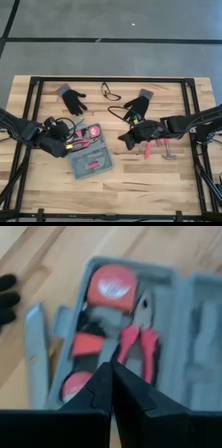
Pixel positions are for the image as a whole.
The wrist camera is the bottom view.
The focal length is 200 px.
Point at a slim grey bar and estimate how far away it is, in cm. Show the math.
Position in the image: (34, 359)
Edge pixels: (24, 356), (47, 355)
Span in pixels = √((47 − 24)² + (356 − 355)²) = 23 px
Real span ≈ 2.9 cm
Depth = focal length × real span ÷ span in pixels = 200 × 2.9 ÷ 23 = 25.2 cm
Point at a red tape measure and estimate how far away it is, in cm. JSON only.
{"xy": [109, 286], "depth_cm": 25.3}
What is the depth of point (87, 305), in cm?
26.0
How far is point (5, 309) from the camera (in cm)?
27.8
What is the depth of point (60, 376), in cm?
23.3
